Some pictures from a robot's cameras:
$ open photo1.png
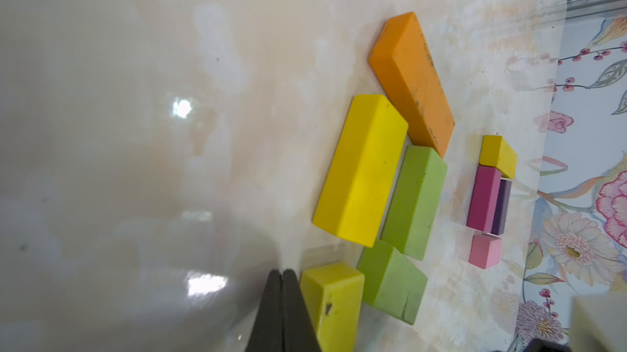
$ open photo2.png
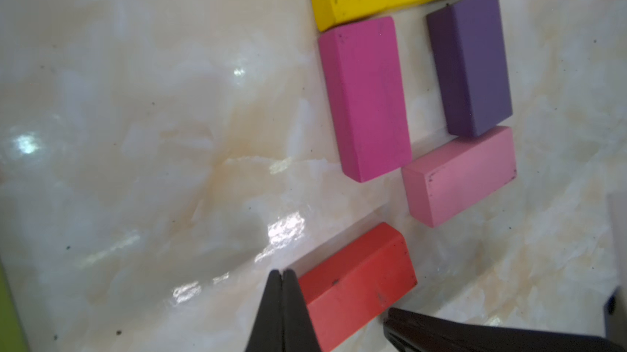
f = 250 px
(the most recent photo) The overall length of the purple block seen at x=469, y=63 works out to 6.0 centimetres.
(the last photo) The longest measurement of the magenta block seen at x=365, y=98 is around 5.9 centimetres.
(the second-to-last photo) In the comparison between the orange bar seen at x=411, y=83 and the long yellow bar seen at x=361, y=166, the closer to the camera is the long yellow bar.
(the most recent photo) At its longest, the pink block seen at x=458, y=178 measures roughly 6.2 centimetres.
